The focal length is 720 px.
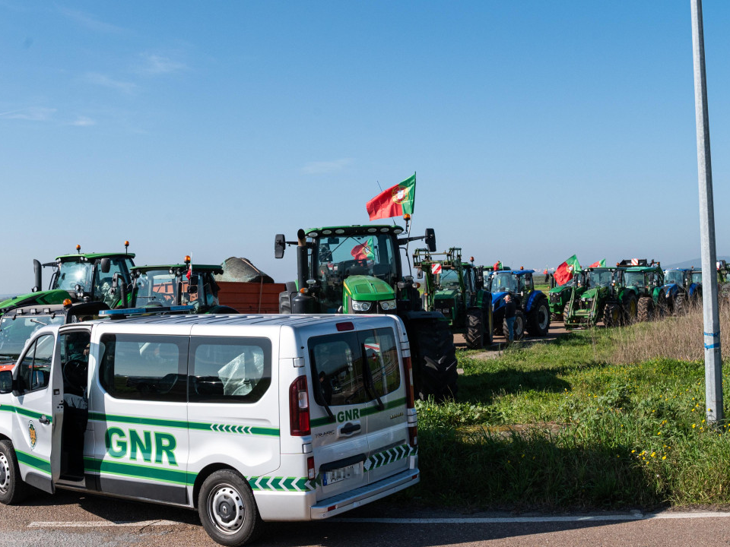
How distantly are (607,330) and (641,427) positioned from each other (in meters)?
15.0

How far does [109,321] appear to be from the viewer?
6.64 meters

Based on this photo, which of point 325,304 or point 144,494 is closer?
point 144,494

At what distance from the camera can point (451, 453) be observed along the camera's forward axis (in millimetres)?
7486

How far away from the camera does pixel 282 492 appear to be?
17.7 ft

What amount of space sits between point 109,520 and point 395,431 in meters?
2.73

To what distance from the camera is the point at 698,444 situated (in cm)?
695

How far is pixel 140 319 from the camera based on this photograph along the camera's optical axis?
680cm

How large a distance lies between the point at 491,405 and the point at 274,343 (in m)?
5.85

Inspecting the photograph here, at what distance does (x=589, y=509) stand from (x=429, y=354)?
4451 millimetres

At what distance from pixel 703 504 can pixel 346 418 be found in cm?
327

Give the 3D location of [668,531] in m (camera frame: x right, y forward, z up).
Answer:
(2.40, 5.64, -2.04)

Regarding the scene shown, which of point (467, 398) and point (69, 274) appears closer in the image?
point (467, 398)

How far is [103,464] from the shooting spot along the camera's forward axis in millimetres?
6396

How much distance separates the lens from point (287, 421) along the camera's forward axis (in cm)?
539

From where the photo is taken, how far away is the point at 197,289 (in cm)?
1570

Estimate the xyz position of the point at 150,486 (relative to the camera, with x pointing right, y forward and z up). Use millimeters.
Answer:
(-1785, 6096, -1776)

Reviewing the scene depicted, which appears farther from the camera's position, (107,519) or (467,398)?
(467,398)

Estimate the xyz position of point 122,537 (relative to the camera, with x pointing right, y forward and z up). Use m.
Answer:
(-2.03, 6.13, -2.21)

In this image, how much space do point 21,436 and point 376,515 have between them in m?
3.48

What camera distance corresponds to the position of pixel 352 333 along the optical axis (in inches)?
235

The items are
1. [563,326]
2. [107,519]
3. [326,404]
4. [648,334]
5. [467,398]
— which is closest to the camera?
[326,404]

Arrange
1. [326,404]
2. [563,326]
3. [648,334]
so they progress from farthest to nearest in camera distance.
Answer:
[563,326] > [648,334] > [326,404]
